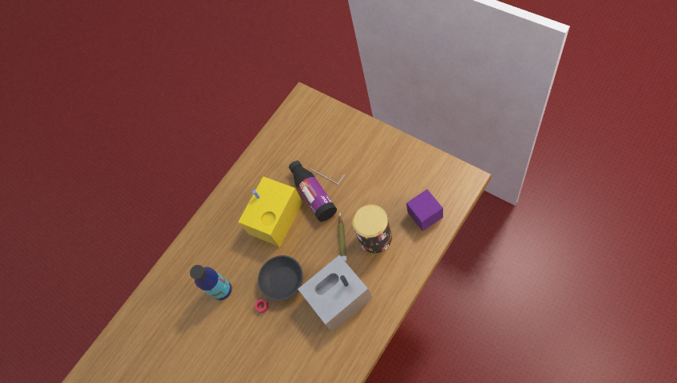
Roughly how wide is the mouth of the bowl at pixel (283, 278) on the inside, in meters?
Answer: 0.095
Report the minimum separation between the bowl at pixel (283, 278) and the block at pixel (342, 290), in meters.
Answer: 0.013
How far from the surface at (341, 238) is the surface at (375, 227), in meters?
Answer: 0.130
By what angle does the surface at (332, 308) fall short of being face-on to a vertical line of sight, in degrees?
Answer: 0
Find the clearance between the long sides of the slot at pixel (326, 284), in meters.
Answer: 0.025
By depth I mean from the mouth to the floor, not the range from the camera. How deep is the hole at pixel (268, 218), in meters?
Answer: 0.008
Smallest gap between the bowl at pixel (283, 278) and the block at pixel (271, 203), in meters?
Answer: 0.032
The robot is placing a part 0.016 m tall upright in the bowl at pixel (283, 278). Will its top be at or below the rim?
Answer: yes
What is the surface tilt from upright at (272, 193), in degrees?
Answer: 90
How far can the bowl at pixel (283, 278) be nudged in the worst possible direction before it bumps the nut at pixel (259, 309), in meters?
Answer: 0.013
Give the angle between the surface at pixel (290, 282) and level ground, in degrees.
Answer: 0
